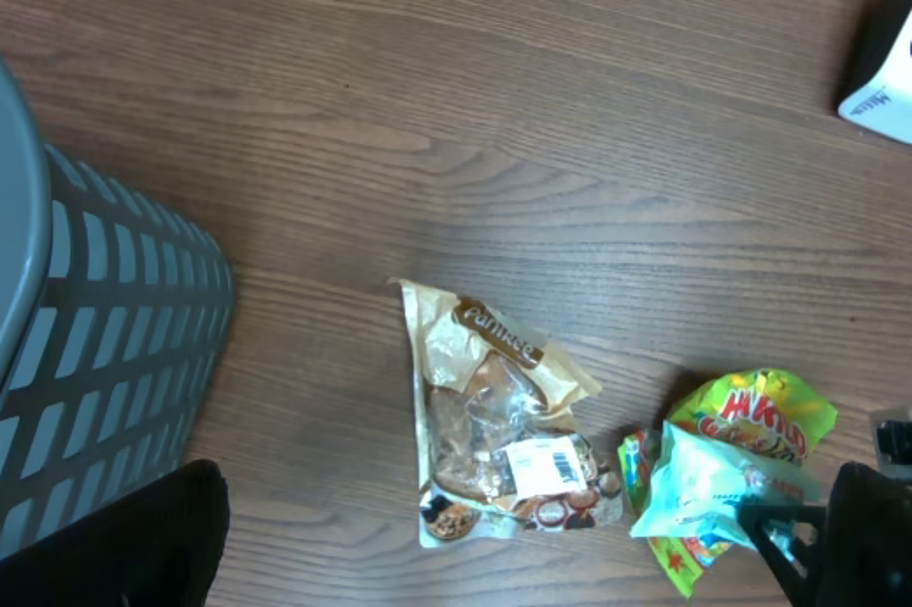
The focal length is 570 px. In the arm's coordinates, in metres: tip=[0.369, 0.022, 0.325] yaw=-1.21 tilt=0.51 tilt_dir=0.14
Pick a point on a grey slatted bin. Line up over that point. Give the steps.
Grey slatted bin: at (93, 279)
Spot straight below the gripper: (465, 357)
Offset right in the picture ≈ -0.143 m
Offset up in the picture ≈ 0.042 m
Picture right, in the arm's axes = (cos(yaw), sin(yaw)) = (cos(-1.21), sin(-1.21)) = (0.353, -0.936)
Picture up, in the arm's axes = (-sin(yaw), cos(yaw)) = (0.936, 0.353)
Move = offset right × picture right + offset up × picture up = -0.143 × (0.353, -0.936) + 0.042 × (0.936, 0.353) = (-0.011, 0.149) m
Goal = tip + move = (0.369, 0.022) + (-0.011, 0.149) = (0.358, 0.171) m
Distance to move = √((-0.011)² + 0.149²) = 0.149 m
Lined up before the move (within 0.02 m)? 0.149 ≥ 0.02, so no
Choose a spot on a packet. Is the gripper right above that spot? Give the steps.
Packet: at (514, 476)
Spot straight below the gripper: (465, 357)
Offset right in the picture ≈ 0.034 m
Offset up in the picture ≈ -0.080 m
Picture right, in the arm's axes = (cos(yaw), sin(yaw)) = (cos(-1.21), sin(-1.21)) = (0.353, -0.936)
Picture up, in the arm's axes = (-sin(yaw), cos(yaw)) = (0.936, 0.353)
Move = offset right × picture right + offset up × picture up = 0.034 × (0.353, -0.936) + (-0.080) × (0.936, 0.353) = (-0.063, -0.060) m
Goal = tip + move = (0.369, 0.022) + (-0.063, -0.060) = (0.306, -0.038) m
Distance to move = √((-0.063)² + (-0.060)²) = 0.087 m
Lined up (within 0.02 m)? 0.087 ≥ 0.02, so no
